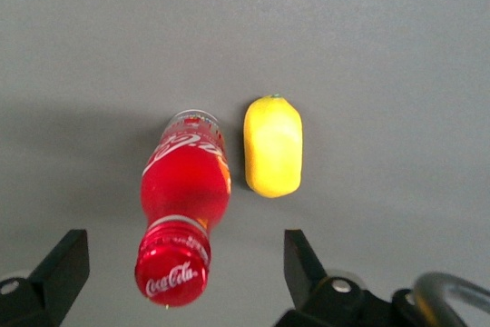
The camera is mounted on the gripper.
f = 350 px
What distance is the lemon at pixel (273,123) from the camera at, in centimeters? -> Maybe 26.1 centimeters.
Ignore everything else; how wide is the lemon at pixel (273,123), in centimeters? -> Something like 4.3 centimeters.
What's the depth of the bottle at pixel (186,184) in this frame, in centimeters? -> I'd estimate 17.1 centimeters.
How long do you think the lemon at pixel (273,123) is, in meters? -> Roughly 0.080 meters at its longest.
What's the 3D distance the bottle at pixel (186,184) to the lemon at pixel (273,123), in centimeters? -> Around 11.2 centimeters.
